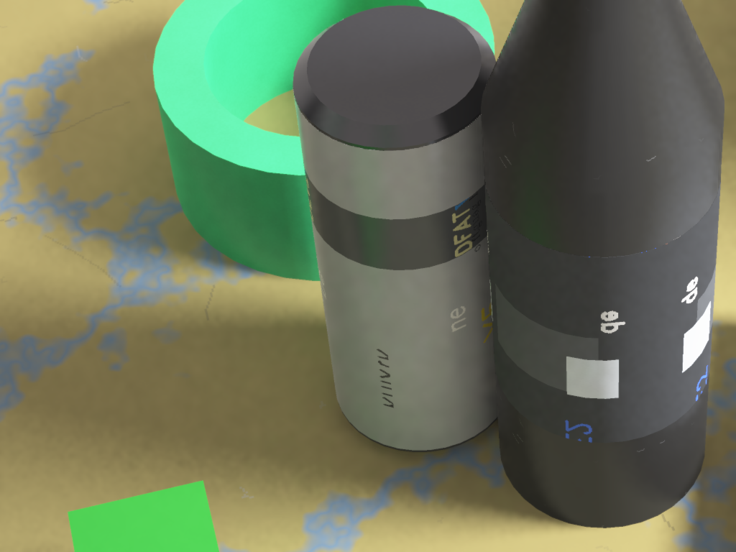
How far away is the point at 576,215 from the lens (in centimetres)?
53.9

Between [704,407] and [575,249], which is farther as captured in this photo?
[704,407]

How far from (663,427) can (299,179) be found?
139 millimetres

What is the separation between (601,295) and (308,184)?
0.286 ft

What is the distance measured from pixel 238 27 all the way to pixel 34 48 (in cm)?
9.6

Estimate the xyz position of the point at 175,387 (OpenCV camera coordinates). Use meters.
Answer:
(-0.059, 0.034, 0.681)

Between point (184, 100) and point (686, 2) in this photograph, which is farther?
point (686, 2)

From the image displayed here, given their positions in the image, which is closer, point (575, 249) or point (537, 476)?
point (575, 249)

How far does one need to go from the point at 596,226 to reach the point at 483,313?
0.276 ft

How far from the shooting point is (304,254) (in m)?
0.697

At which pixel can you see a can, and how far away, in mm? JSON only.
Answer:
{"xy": [402, 221], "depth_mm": 579}

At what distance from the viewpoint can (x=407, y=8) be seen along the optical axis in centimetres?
58.7

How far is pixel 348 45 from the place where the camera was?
1.899 ft

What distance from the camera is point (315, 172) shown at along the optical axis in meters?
0.582

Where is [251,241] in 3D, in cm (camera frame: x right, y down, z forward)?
(-3.6, -1.1, 70.0)

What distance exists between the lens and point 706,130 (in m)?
0.537

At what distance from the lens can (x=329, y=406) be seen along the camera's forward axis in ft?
2.203

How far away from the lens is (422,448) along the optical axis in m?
0.651
